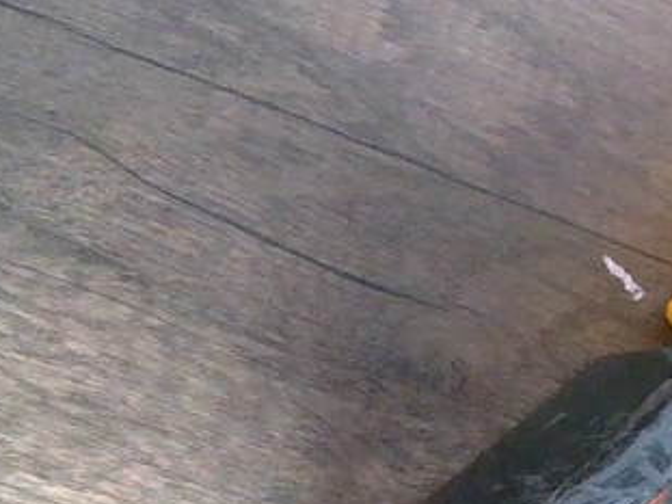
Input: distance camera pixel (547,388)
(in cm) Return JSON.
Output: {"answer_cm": 21.0}
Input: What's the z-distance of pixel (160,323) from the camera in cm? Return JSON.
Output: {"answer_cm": 19.2}
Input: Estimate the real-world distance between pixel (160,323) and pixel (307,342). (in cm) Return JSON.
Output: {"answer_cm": 3.4}
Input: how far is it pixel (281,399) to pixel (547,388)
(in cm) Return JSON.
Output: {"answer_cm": 6.8}
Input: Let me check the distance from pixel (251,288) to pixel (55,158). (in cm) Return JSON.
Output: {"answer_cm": 5.2}
